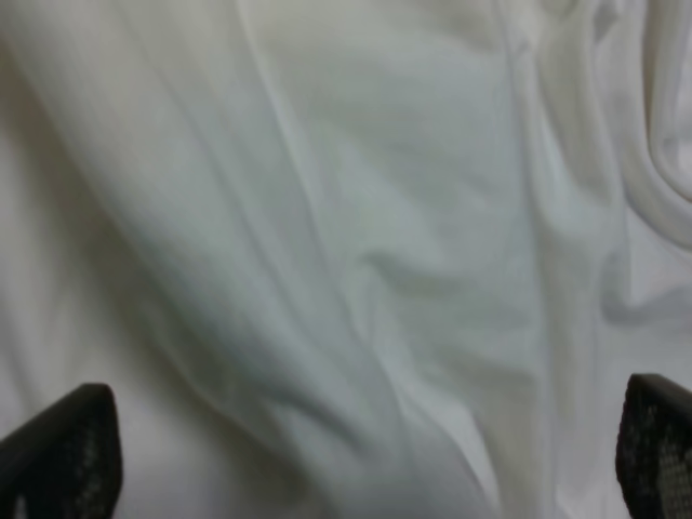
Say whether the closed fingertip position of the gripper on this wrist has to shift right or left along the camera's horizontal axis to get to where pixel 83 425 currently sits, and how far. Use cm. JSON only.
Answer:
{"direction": "left", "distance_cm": 4.6}

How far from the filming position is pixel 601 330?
20.0 centimetres

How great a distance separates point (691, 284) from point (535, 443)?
0.264 ft

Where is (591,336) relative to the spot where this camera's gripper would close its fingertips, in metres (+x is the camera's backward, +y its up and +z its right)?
(-0.077, 0.009, 0.070)

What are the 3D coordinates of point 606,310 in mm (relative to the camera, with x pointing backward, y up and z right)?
(-199, -14, 79)

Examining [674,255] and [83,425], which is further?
[674,255]

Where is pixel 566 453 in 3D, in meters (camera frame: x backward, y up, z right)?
(-0.197, -0.057, 0.067)

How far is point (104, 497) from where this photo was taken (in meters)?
0.11

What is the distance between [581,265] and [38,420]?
0.485 feet

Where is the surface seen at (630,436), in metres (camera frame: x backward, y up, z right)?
(-0.116, -0.030, 0.050)

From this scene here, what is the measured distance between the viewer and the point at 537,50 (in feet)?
0.60

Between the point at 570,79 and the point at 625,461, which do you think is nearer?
the point at 625,461

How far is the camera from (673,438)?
10.2cm

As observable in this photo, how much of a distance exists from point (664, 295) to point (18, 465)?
0.635ft

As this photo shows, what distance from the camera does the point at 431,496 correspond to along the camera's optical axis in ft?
0.57

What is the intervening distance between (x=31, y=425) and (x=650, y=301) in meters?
0.18

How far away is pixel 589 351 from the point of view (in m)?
0.20

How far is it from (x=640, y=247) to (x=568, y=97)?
0.180ft

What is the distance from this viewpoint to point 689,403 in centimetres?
10.4

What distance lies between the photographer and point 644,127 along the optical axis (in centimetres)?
20.0

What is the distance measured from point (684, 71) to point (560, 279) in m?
0.08

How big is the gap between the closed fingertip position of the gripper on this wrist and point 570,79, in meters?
0.12

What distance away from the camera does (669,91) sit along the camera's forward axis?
20.0cm

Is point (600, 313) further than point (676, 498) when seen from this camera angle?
Yes
